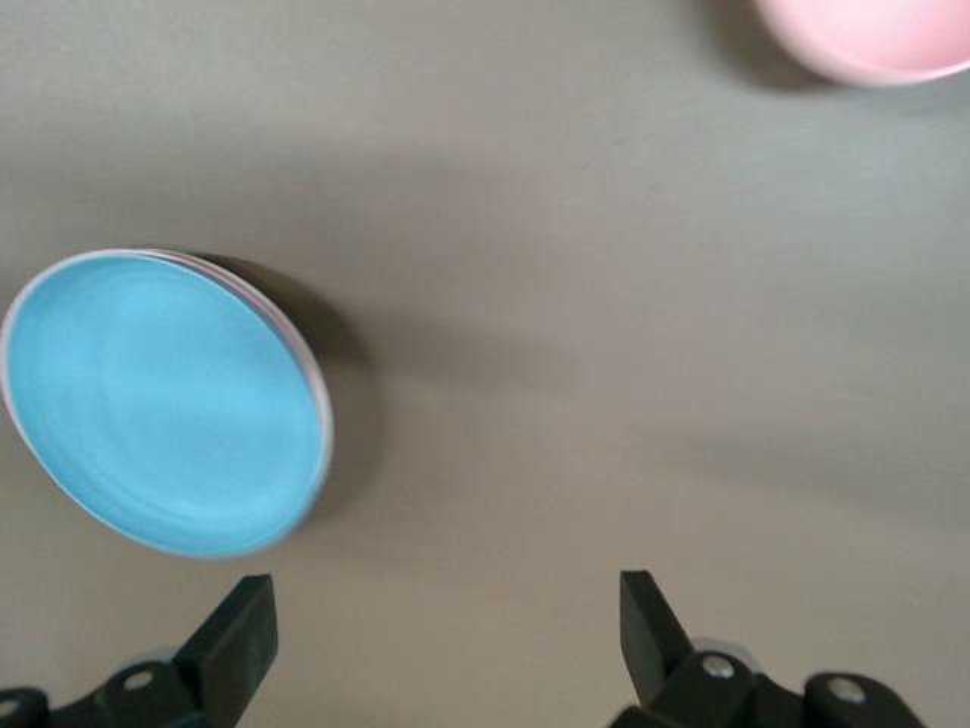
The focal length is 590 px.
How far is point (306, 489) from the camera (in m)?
0.371
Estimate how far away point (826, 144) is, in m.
0.296
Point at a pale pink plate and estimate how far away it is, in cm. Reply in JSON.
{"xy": [857, 41], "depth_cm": 26.4}
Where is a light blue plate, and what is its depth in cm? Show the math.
Position in the image: (167, 395)
Opposite edges: (15, 303), (316, 491)
Apparent size = √((316 − 15)² + (491 − 303)²) = 355 px
Actual size ≈ 20.9 cm
Depth = focal length × actual size ÷ apparent size = 590 × 20.9 ÷ 355 = 34.7 cm
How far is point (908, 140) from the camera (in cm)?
29.1
